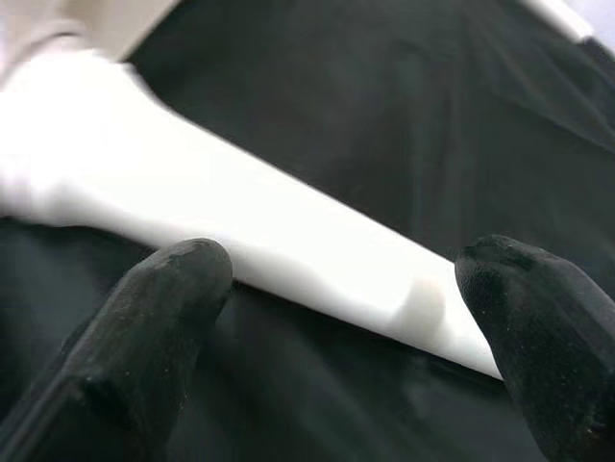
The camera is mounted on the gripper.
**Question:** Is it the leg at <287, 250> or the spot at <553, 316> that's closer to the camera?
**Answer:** the spot at <553, 316>

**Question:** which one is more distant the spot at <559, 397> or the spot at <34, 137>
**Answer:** the spot at <34, 137>

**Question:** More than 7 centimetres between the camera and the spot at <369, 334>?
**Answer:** yes

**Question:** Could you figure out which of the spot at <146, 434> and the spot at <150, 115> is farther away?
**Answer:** the spot at <150, 115>

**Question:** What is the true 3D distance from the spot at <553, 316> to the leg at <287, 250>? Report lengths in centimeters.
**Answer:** 7.0 centimetres

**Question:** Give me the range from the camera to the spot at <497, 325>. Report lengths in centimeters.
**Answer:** 8.2 centimetres

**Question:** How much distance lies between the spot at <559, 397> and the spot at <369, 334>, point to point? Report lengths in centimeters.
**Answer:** 8.3 centimetres

